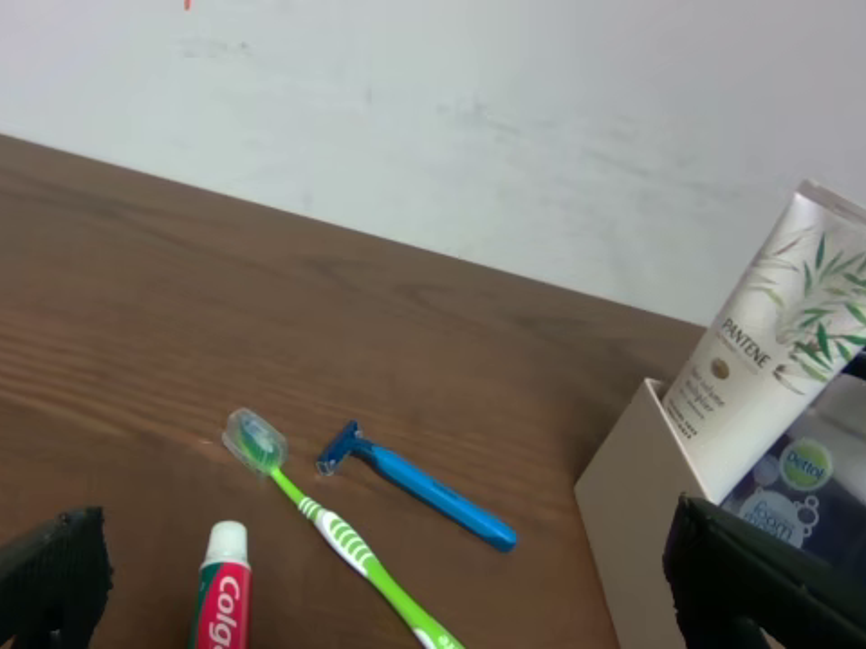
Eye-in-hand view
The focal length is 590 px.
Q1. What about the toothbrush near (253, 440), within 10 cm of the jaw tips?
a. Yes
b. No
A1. b

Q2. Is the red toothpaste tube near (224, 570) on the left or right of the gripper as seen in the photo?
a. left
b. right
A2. a

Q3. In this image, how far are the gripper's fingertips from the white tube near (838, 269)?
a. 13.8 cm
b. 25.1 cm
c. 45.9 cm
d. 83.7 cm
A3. b

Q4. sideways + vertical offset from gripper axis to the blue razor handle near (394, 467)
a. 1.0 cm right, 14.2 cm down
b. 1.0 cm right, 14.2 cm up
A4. a

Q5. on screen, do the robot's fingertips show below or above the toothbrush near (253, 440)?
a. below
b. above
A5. a

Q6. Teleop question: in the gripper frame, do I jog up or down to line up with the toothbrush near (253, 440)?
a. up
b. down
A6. b

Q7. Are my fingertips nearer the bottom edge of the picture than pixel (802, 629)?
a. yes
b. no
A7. b

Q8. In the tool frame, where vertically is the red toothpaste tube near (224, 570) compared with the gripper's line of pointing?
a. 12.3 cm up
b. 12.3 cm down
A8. b

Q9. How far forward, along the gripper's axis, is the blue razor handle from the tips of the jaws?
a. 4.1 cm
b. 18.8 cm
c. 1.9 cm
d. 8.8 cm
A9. b

